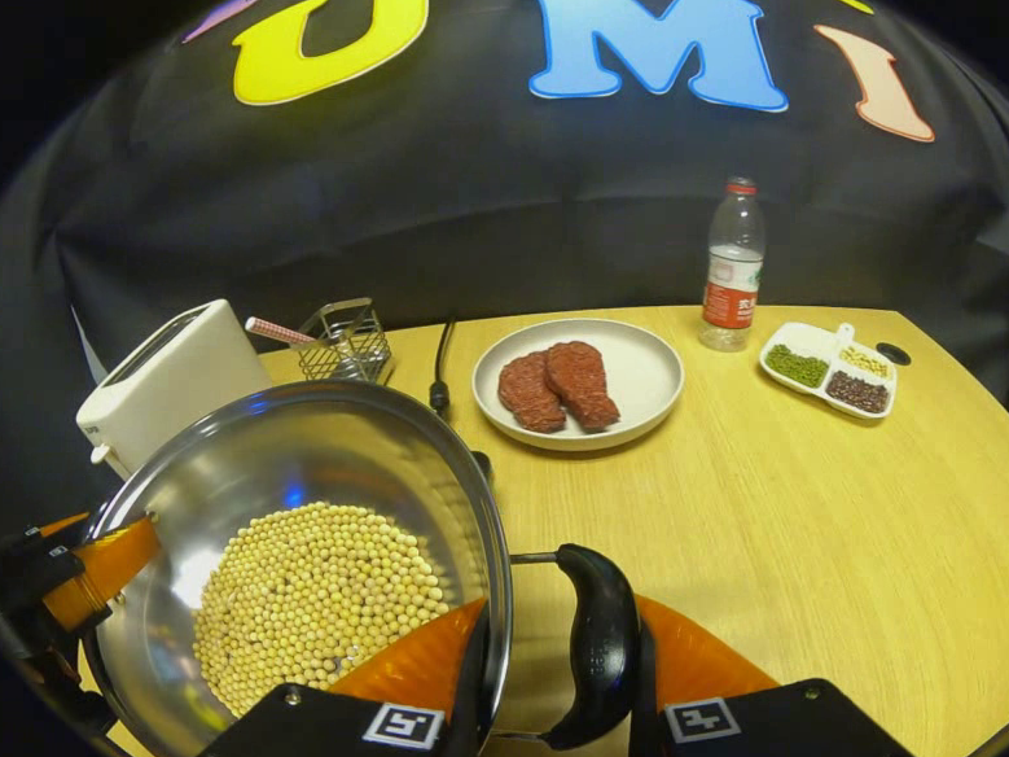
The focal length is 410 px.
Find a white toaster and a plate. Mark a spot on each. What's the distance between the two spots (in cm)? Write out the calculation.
White toaster: pixel (193, 371), depth: about 28.0 cm
Plate: pixel (641, 361), depth: about 42.3 cm
Offset in the image plane: about 43.2 cm
Depth offset = 42.3 - 28.0 = 14.3 cm
Total distance = sqrt(offset in the image plane^2 + depth offset^2) = sqrt(43.2^2 + 14.3^2) = 45.5 cm
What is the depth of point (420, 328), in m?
0.540
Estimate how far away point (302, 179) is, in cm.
37.4
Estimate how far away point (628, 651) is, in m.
0.099
